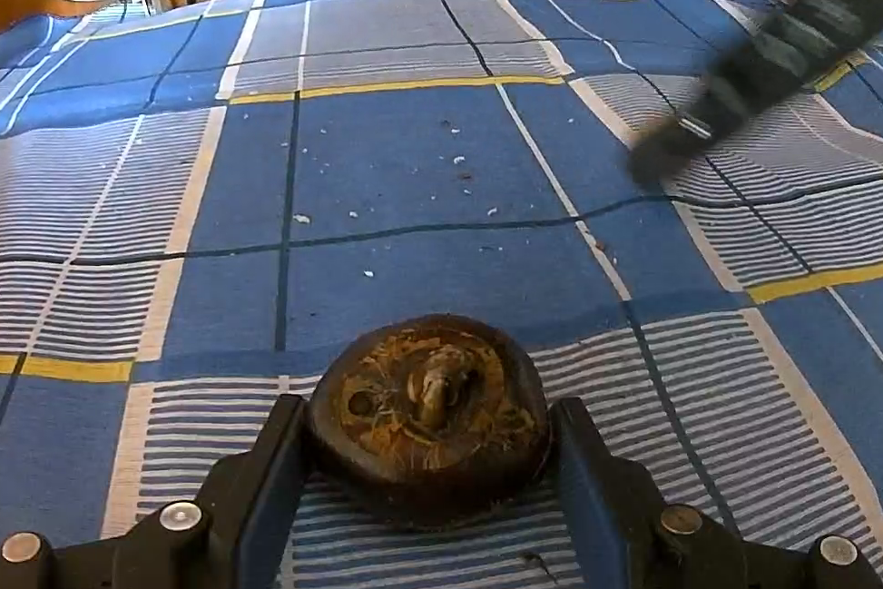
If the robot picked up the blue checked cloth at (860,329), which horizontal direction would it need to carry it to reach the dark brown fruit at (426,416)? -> left
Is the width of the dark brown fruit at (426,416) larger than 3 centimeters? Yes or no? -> yes
